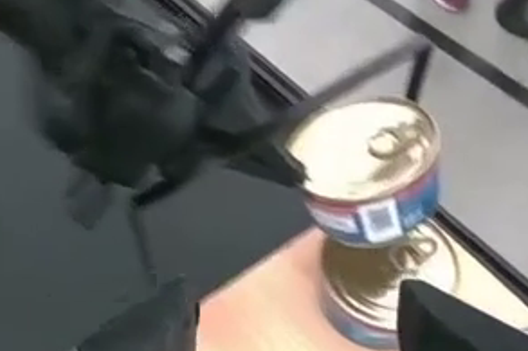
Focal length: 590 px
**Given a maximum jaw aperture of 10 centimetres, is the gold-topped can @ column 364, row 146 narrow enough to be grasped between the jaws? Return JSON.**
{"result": true}

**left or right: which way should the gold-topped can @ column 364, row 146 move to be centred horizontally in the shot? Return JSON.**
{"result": "left"}

